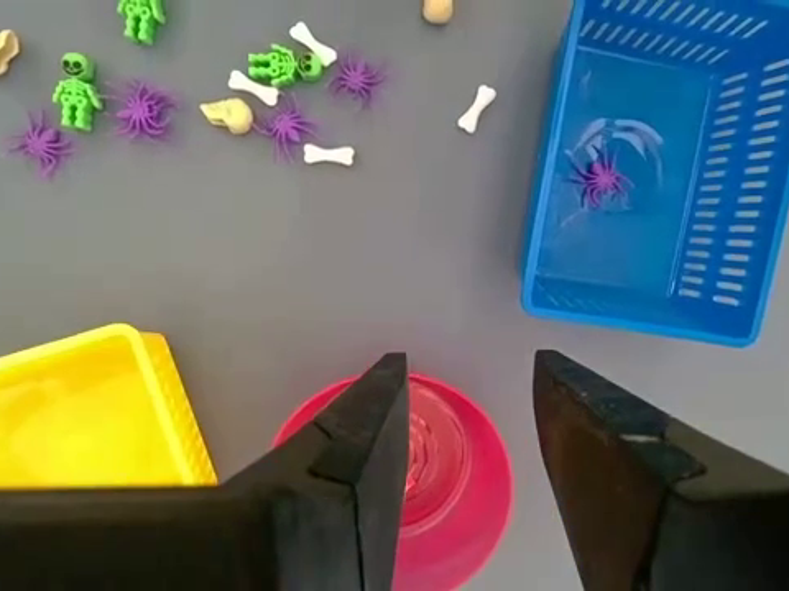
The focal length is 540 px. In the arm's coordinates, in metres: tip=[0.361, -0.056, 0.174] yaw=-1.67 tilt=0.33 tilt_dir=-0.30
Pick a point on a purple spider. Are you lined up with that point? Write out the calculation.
Purple spider: pixel (41, 145)
Spot straight below the gripper: (414, 315)
Error right in the picture ≈ -0.182 m
Error up in the picture ≈ 0.084 m
Picture right, in the arm's axes = (cos(yaw), sin(yaw)) = (cos(-1.67), sin(-1.67)) = (-0.099, -0.995)
Picture up, in the arm's axes = (-sin(yaw), cos(yaw)) = (0.995, -0.099)
Move = error right × picture right + error up × picture up = -0.182 × (-0.099, -0.995) + 0.084 × (0.995, -0.099) = (0.102, 0.173) m
Target = tip + move = (0.361, -0.056) + (0.102, 0.173) = (0.463, 0.117) m
Length of the move = √(0.102² + 0.173²) = 0.201 m
Lined up (within 0.02 m)? 0.201 ≥ 0.02, so no
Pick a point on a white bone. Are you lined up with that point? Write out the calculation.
White bone: pixel (487, 92)
Spot straight below the gripper: (414, 315)
Error right in the picture ≈ 0.036 m
Error up in the picture ≈ 0.114 m
Picture right, in the arm's axes = (cos(yaw), sin(yaw)) = (cos(-1.67), sin(-1.67)) = (-0.099, -0.995)
Picture up, in the arm's axes = (-sin(yaw), cos(yaw)) = (0.995, -0.099)
Move = error right × picture right + error up × picture up = 0.036 × (-0.099, -0.995) + 0.114 × (0.995, -0.099) = (0.110, -0.047) m
Target = tip + move = (0.361, -0.056) + (0.110, -0.047) = (0.471, -0.103) m
Length of the move = √(0.110² + (-0.047)²) = 0.120 m
Lined up (within 0.02 m)? 0.120 ≥ 0.02, so no
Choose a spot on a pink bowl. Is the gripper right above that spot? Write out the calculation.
Pink bowl: pixel (461, 481)
Spot straight below the gripper: (414, 315)
Error right in the picture ≈ 0.026 m
Error up in the picture ≈ -0.091 m
Picture right, in the arm's axes = (cos(yaw), sin(yaw)) = (cos(-1.67), sin(-1.67)) = (-0.099, -0.995)
Picture up, in the arm's axes = (-sin(yaw), cos(yaw)) = (0.995, -0.099)
Move = error right × picture right + error up × picture up = 0.026 × (-0.099, -0.995) + (-0.091) × (0.995, -0.099) = (-0.093, -0.017) m
Target = tip + move = (0.361, -0.056) + (-0.093, -0.017) = (0.268, -0.073) m
Length of the move = √((-0.093)² + (-0.017)²) = 0.095 m
Lined up (within 0.02 m)? 0.095 ≥ 0.02, so no
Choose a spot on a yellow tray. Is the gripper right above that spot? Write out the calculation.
Yellow tray: pixel (66, 416)
Spot straight below the gripper: (414, 315)
Error right in the picture ≈ -0.180 m
Error up in the picture ≈ -0.052 m
Picture right, in the arm's axes = (cos(yaw), sin(yaw)) = (cos(-1.67), sin(-1.67)) = (-0.099, -0.995)
Picture up, in the arm's axes = (-sin(yaw), cos(yaw)) = (0.995, -0.099)
Move = error right × picture right + error up × picture up = -0.180 × (-0.099, -0.995) + (-0.052) × (0.995, -0.099) = (-0.034, 0.184) m
Target = tip + move = (0.361, -0.056) + (-0.034, 0.184) = (0.327, 0.128) m
Length of the move = √((-0.034)² + 0.184²) = 0.187 m
Lined up (within 0.02 m)? 0.187 ≥ 0.02, so no
